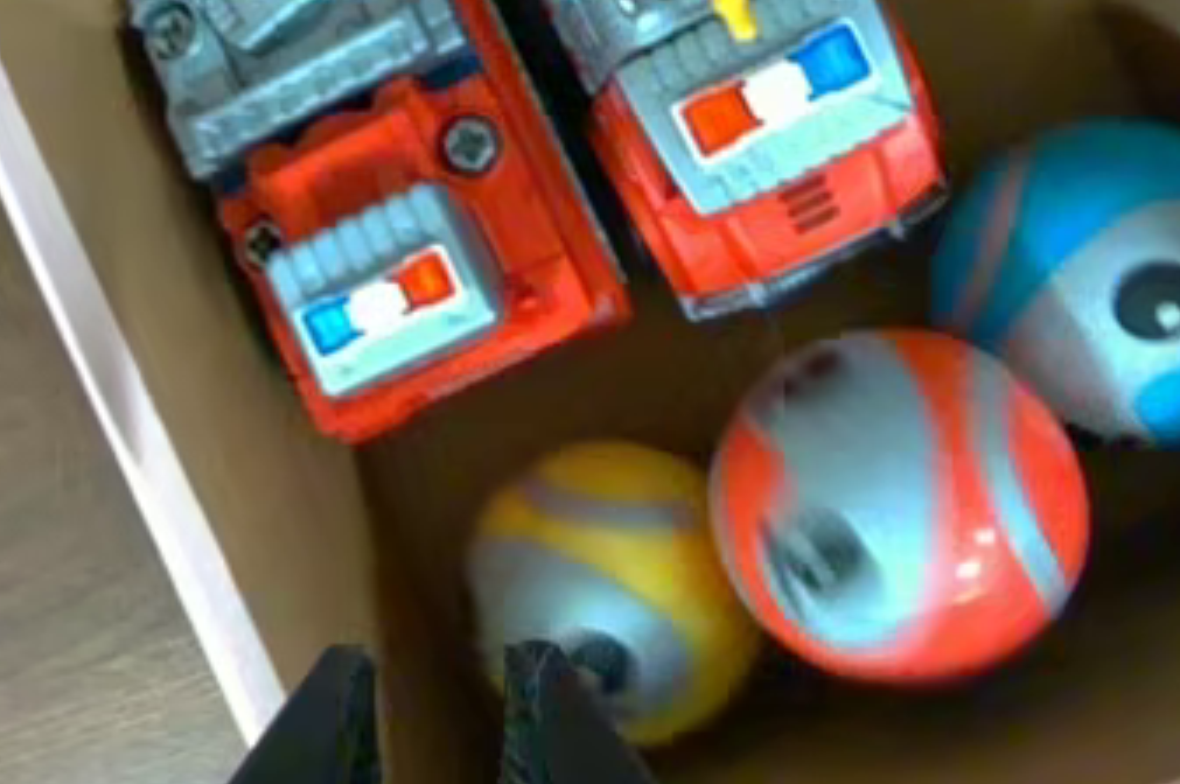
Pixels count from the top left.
Query: Do you know how wide the orange ball near (x=894, y=509) is?
Result: ~2.4 inches.
Query: Tell me the distance between the camera and the yellow ball near (x=604, y=586).
Result: ~8.0 inches.
Query: Please compute the straight-line distance between the blue ball near (x=1136, y=281) and the yellow ball near (x=604, y=586).
Result: ~4.1 inches.
